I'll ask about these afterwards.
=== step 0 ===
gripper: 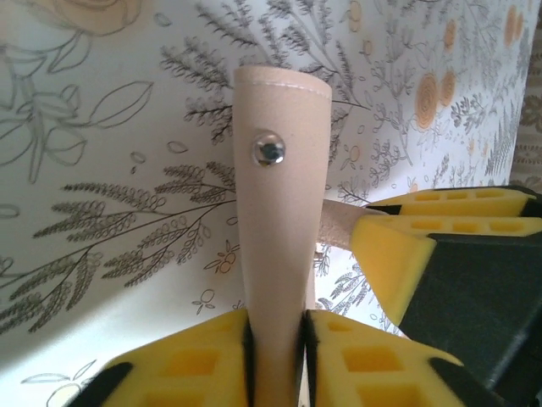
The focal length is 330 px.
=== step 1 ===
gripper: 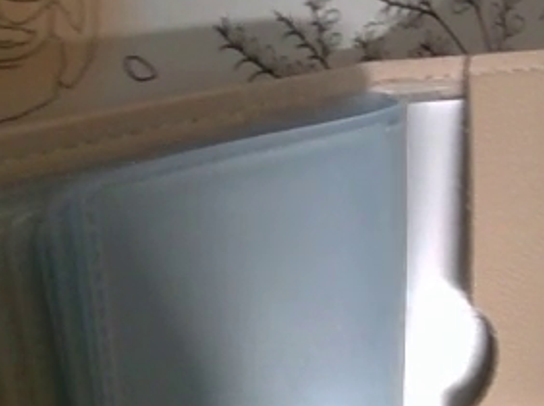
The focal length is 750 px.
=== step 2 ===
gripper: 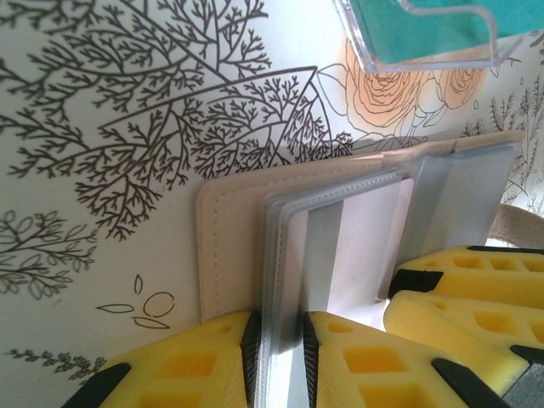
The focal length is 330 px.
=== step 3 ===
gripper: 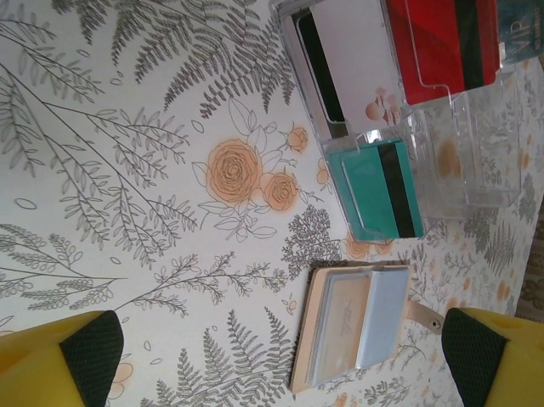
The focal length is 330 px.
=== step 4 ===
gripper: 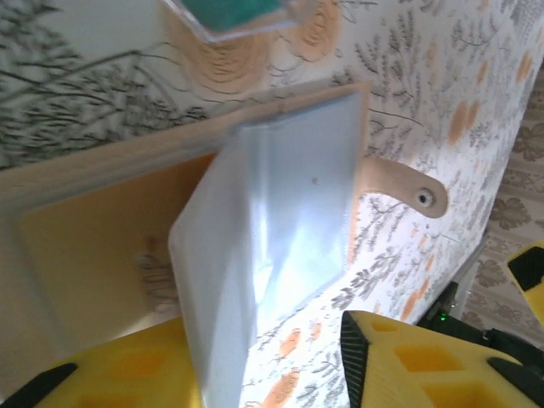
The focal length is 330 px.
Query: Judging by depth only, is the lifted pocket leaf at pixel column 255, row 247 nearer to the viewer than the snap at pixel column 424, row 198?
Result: yep
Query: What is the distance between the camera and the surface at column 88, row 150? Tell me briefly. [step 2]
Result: 5.8 cm.
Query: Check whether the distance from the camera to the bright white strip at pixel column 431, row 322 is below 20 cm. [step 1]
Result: yep
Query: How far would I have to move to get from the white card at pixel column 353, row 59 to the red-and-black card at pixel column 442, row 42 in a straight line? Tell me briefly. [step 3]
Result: Estimated: 5.8 cm.
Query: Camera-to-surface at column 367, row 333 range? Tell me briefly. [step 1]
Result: Maybe 11.7 cm.
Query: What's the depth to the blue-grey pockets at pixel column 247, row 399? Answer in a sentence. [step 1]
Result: I'd say 10.2 cm.
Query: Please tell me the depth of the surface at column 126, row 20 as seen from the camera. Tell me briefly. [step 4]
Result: Close to 7.7 cm.
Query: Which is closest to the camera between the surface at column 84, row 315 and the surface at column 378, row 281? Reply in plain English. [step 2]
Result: The surface at column 84, row 315, by the look of it.
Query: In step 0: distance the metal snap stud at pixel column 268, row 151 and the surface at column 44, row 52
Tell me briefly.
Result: ~6.0 cm
